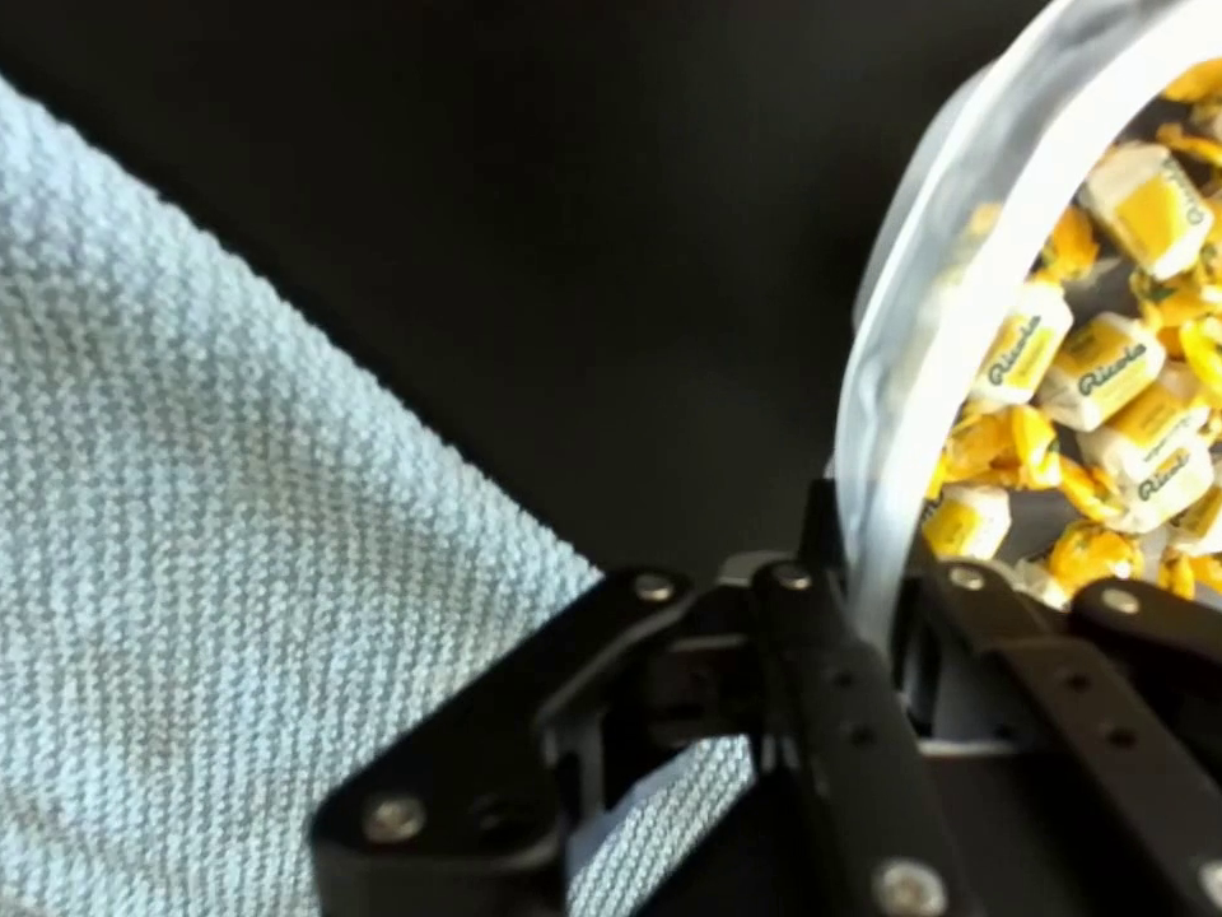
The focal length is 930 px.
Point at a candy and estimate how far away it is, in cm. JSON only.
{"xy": [1104, 369], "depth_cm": 17.7}
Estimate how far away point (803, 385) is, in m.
0.196
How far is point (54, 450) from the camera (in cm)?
17.1
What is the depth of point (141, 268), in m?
0.150
